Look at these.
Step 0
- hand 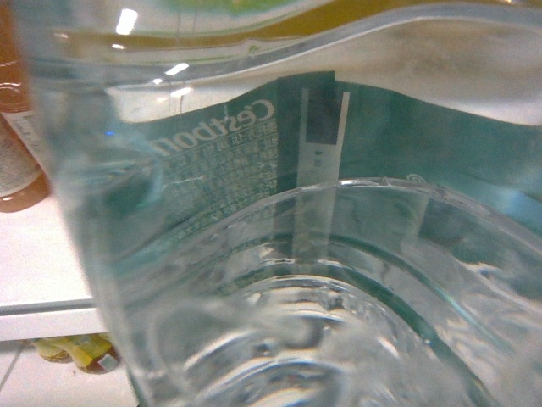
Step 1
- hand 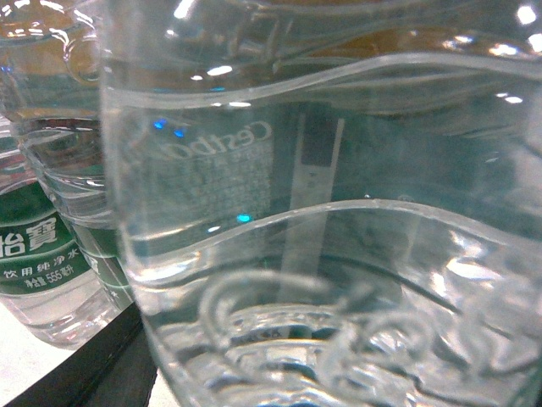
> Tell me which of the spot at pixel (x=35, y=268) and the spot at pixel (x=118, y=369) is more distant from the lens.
The spot at pixel (x=35, y=268).
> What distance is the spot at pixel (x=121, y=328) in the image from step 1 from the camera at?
7.7 centimeters.
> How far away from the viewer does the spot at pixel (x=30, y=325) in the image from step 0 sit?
29.3 centimeters.
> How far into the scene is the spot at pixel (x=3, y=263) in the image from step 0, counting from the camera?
32.3 centimeters.
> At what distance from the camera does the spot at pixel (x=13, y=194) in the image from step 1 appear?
12.6 centimeters.
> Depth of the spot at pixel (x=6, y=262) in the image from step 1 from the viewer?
13.9 centimeters.
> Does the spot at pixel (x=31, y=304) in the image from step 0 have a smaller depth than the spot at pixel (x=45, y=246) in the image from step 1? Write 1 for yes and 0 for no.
0
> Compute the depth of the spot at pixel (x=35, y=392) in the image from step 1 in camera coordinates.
6.0 centimeters.
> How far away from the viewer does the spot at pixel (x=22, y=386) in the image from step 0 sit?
52.4 centimeters.
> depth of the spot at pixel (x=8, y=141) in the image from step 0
32.5 centimeters.
